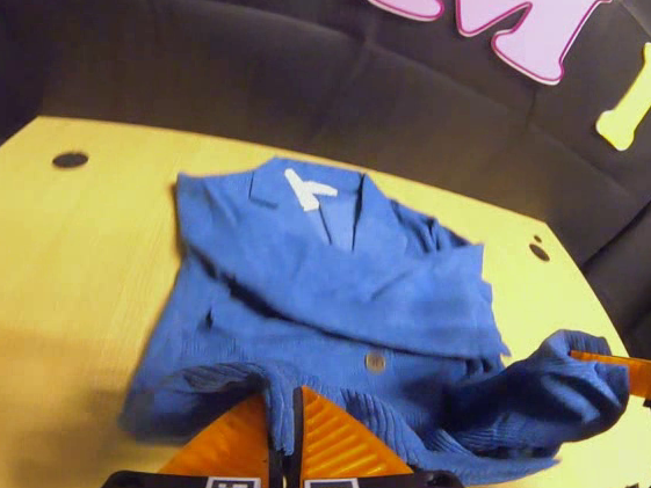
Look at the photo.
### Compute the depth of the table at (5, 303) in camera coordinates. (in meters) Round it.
about 0.25 meters

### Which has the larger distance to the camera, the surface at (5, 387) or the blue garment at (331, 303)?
the blue garment at (331, 303)

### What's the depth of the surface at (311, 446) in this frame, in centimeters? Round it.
about 9 centimeters

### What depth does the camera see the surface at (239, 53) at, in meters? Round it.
about 0.45 meters

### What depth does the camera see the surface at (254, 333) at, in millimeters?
about 309 millimeters

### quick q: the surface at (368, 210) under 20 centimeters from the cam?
nope

